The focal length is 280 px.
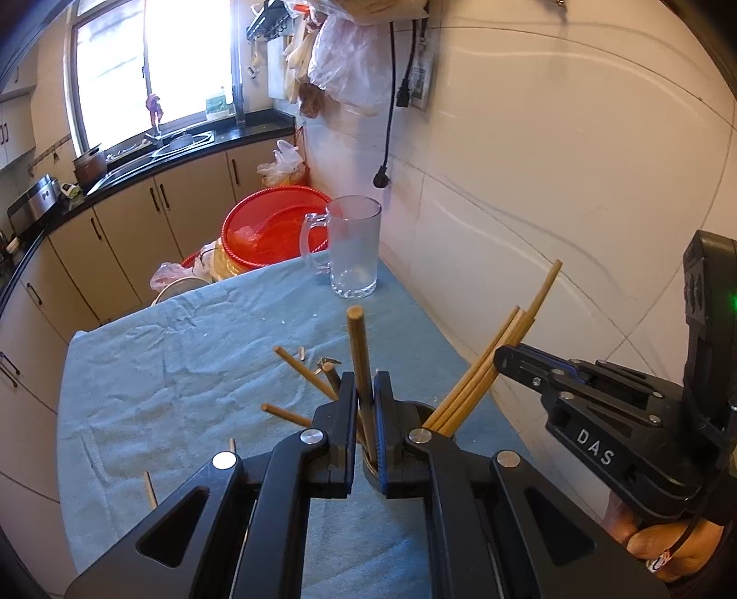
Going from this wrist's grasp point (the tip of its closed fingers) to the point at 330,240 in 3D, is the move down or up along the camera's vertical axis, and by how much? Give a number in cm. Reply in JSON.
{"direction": "up", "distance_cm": 13.3}

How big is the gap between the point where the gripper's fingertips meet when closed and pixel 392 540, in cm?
23.9

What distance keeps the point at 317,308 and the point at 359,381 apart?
352mm

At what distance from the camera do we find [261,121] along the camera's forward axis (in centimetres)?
124.2

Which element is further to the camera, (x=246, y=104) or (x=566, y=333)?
(x=246, y=104)

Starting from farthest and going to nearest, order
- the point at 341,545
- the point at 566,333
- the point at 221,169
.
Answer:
the point at 221,169 > the point at 566,333 > the point at 341,545

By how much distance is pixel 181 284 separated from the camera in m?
0.73

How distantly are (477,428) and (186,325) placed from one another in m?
0.47

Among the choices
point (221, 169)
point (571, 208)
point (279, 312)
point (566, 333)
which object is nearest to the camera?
point (571, 208)

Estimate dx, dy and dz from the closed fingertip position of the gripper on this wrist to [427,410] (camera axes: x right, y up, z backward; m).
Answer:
(0.055, -0.057, -0.107)

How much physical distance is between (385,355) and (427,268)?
0.28m

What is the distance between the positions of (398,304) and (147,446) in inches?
17.63

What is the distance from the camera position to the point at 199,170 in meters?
1.02

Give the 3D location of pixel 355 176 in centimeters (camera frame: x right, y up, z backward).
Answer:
(-3.1, 38.1, -76.0)

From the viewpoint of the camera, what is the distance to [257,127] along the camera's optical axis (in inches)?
45.37

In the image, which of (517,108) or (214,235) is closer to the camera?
(517,108)

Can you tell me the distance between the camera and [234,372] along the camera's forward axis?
0.36 metres

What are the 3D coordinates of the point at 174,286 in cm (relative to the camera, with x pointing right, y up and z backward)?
(-58.2, 6.3, -71.9)

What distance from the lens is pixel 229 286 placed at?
47.4 centimetres

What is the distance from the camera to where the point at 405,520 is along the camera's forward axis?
244mm

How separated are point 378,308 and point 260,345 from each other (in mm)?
194

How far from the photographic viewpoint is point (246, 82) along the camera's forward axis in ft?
3.80

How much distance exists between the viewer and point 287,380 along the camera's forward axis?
0.36 m

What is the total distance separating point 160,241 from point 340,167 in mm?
1013

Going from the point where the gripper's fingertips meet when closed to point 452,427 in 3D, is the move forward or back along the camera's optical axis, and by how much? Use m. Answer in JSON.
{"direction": "forward", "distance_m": 0.077}

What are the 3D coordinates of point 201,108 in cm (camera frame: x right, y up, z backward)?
(-101.2, 122.6, -120.3)

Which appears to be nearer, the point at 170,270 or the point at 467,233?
the point at 467,233
